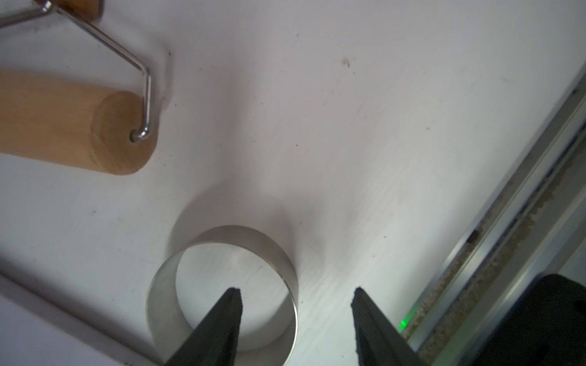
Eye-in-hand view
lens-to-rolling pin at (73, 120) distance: 9.0 cm
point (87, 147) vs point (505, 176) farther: Point (505, 176)
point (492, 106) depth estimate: 11.3 cm
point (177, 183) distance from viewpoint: 12.4 cm
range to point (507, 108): 11.3 cm
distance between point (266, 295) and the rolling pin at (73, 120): 12.8 cm
